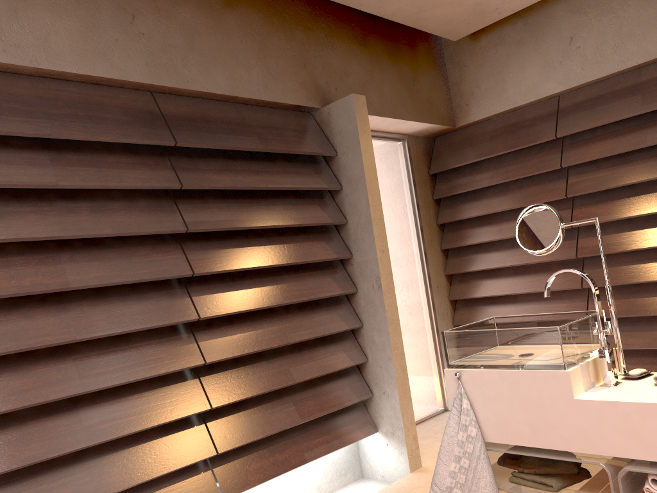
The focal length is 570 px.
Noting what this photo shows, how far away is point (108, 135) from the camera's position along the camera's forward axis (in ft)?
7.39

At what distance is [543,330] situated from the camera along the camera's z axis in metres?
1.65

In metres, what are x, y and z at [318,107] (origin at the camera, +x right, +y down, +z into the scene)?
(-0.06, -0.78, 3.19)

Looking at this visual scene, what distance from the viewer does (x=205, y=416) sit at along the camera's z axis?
245 centimetres

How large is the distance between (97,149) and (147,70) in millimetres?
446

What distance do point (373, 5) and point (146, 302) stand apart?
2.03 metres

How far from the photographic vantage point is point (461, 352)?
1.86 meters

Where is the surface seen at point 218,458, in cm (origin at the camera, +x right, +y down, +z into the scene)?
(-48, 92, 246)

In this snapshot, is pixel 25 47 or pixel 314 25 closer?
pixel 25 47

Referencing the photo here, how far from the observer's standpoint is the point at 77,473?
204 cm

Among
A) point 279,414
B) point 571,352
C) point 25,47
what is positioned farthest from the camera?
point 279,414

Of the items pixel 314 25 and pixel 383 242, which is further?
pixel 314 25

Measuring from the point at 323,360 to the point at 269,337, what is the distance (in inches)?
14.4

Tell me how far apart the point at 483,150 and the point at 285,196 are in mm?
1690

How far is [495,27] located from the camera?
3879 millimetres

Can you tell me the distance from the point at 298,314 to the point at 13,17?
174 centimetres

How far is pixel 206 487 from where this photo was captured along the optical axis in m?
2.35

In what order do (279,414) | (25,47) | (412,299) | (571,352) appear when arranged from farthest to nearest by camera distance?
(412,299) → (279,414) → (25,47) → (571,352)

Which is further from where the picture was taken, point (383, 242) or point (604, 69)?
point (604, 69)

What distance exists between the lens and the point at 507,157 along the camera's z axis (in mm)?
3893

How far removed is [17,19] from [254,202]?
1215 millimetres

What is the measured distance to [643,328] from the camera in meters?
3.31

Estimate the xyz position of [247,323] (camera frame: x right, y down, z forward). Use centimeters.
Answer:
(-38, 36, 265)
